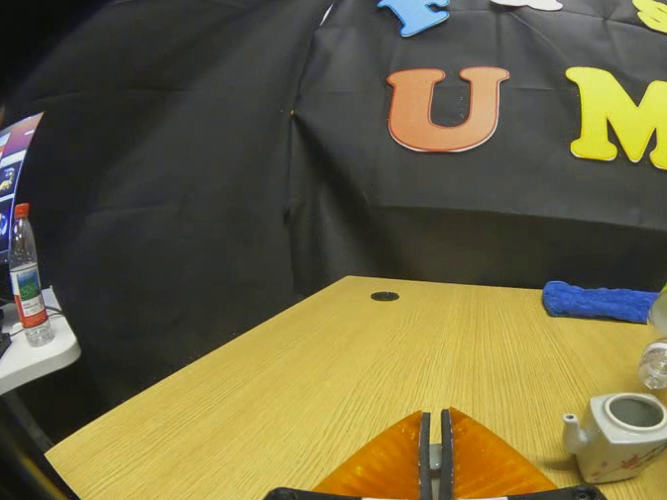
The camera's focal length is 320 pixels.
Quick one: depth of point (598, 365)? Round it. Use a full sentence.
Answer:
The distance between the lens and point (598, 365) is 24cm.
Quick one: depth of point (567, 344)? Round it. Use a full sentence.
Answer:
The distance between the lens and point (567, 344) is 31cm.
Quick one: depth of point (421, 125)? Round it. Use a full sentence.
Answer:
The distance between the lens and point (421, 125) is 70cm.
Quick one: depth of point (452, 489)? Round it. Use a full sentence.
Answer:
The distance between the lens and point (452, 489) is 6cm.
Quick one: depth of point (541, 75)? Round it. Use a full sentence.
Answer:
The distance between the lens and point (541, 75) is 54cm.
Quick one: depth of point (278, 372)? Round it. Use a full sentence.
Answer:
The distance between the lens and point (278, 372) is 30cm.
